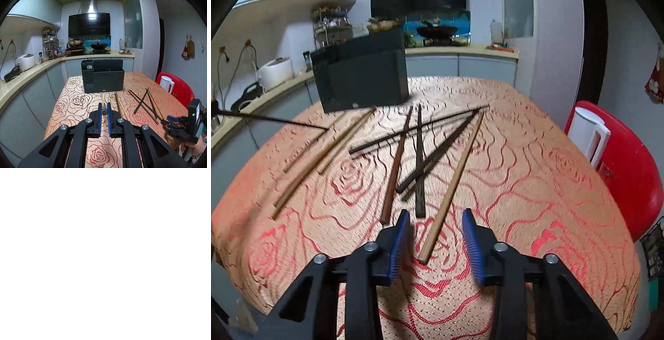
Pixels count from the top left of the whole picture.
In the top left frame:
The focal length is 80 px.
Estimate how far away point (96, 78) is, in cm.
37.8
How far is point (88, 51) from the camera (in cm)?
146.1
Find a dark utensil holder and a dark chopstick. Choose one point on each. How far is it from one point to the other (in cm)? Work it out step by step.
Dark utensil holder: pixel (103, 76), depth ≈ 37.8 cm
Dark chopstick: pixel (104, 112), depth ≈ 11.9 cm
Difference across the image ≈ 8.6 cm
Depth difference = 37.8 - 11.9 = 25.9 cm
Distance = √(difference across the image² + depth difference²) = √(8.6² + 25.9²) = 27.3 cm
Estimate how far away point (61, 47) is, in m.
1.391
